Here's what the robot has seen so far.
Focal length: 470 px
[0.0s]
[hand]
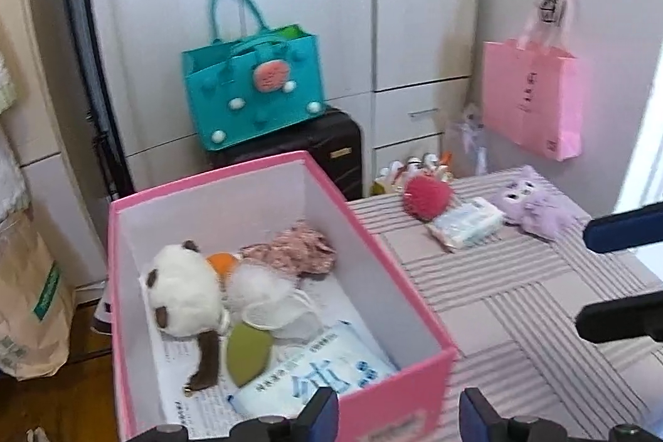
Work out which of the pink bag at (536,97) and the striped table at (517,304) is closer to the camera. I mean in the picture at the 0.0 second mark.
the striped table

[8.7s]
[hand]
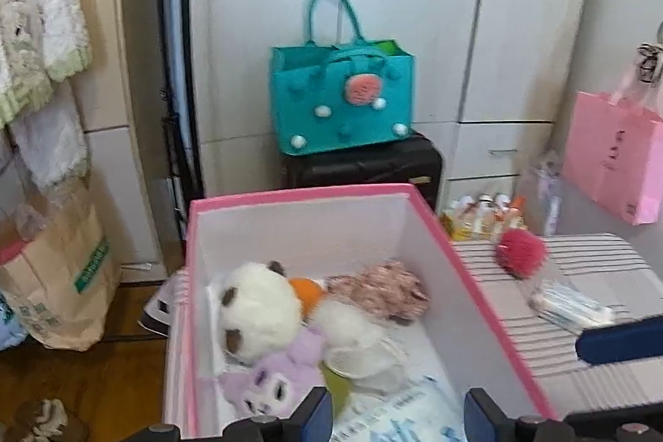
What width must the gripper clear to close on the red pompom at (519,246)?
6.2 cm

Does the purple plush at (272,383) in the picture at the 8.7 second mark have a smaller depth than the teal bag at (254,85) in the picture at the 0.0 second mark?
yes

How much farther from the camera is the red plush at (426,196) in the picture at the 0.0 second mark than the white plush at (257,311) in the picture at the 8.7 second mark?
19.6 cm

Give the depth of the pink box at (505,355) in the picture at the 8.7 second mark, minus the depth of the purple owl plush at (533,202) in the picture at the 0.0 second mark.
-24.0 cm

